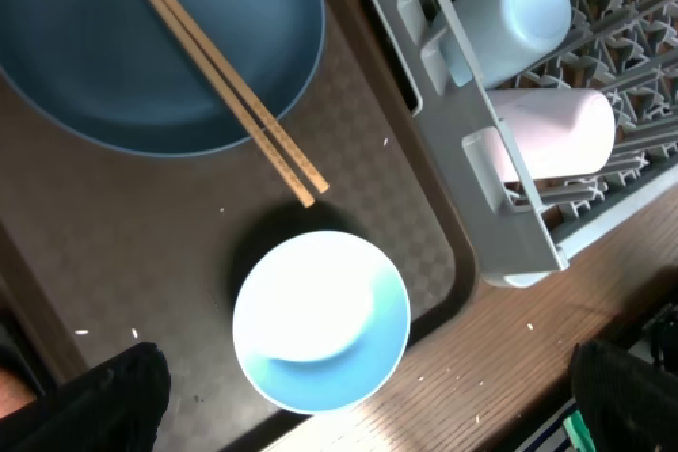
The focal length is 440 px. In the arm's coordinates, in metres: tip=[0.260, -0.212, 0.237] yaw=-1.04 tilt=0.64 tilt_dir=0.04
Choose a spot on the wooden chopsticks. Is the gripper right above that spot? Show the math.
Wooden chopsticks: pixel (229, 92)
Going straight down, the gripper lands at: (259, 287)
Gap right in the picture ≈ -0.025 m
Gap up in the picture ≈ 0.125 m
Picture right, in the arm's axes = (cos(yaw), sin(yaw)) = (cos(-1.04), sin(-1.04)) = (0.506, -0.862)
Picture up, in the arm's axes = (-sin(yaw), cos(yaw)) = (0.862, 0.506)
Move = gap right * picture right + gap up * picture up = -0.025 * (0.506, -0.862) + 0.125 * (0.862, 0.506) = (0.095, 0.085) m
New position = tip + move = (0.260, -0.212) + (0.095, 0.085) = (0.355, -0.127) m
Length of the move = sqrt(0.095^2 + 0.085^2) = 0.127 m
Lined up (within 0.02 m)? 0.127 >= 0.02, so no
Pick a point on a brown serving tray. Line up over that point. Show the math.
Brown serving tray: pixel (377, 194)
Going straight down, the gripper lands at: (259, 287)
Gap right in the picture ≈ 0.095 m
Gap up in the picture ≈ 0.072 m
Picture right, in the arm's axes = (cos(yaw), sin(yaw)) = (cos(-1.04), sin(-1.04)) = (0.506, -0.862)
Picture up, in the arm's axes = (-sin(yaw), cos(yaw)) = (0.862, 0.506)
Move = gap right * picture right + gap up * picture up = 0.095 * (0.506, -0.862) + 0.072 * (0.862, 0.506) = (0.110, -0.045) m
New position = tip + move = (0.260, -0.212) + (0.110, -0.045) = (0.370, -0.257) m
Length of the move = sqrt(0.110^2 + (-0.045)^2) = 0.119 m
Lined up to begin with (within 0.02 m)? 0.119 >= 0.02, so no
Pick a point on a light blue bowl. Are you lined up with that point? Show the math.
Light blue bowl: pixel (320, 319)
Going straight down, the gripper lands at: (259, 287)
Gap right in the picture ≈ 0.049 m
Gap up in the picture ≈ -0.027 m
Picture right, in the arm's axes = (cos(yaw), sin(yaw)) = (cos(-1.04), sin(-1.04)) = (0.506, -0.862)
Picture up, in the arm's axes = (-sin(yaw), cos(yaw)) = (0.862, 0.506)
Move = gap right * picture right + gap up * picture up = 0.049 * (0.506, -0.862) + (-0.027) * (0.862, 0.506) = (0.002, -0.056) m
New position = tip + move = (0.260, -0.212) + (0.002, -0.056) = (0.262, -0.268) m
Length of the move = sqrt(0.002^2 + (-0.056)^2) = 0.056 m
Lined up (within 0.02 m)? 0.056 >= 0.02, so no
